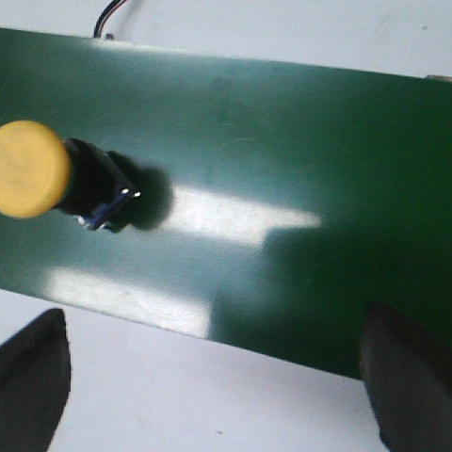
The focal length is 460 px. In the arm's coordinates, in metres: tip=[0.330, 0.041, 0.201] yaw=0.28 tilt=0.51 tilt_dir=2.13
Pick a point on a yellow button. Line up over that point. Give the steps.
Yellow button: at (23, 165)
Going straight down, the gripper lands at: (260, 308)
Gap right in the picture ≈ -0.056 m
Gap up in the picture ≈ 0.048 m
Picture right, in the arm's axes = (cos(yaw), sin(yaw)) = (cos(0.28), sin(0.28)) = (0.961, 0.276)
Picture up, in the arm's axes = (-sin(yaw), cos(yaw)) = (-0.276, 0.961)
Move = gap right * picture right + gap up * picture up = -0.056 * (0.961, 0.276) + 0.048 * (-0.276, 0.961) = (-0.067, 0.031) m
Goal = tip + move = (0.330, 0.041) + (-0.067, 0.031) = (0.263, 0.072) m
Length of the move = sqrt((-0.067)^2 + 0.031^2) = 0.074 m
Lined up before moving (within 0.02 m)? 0.074 >= 0.02, so no
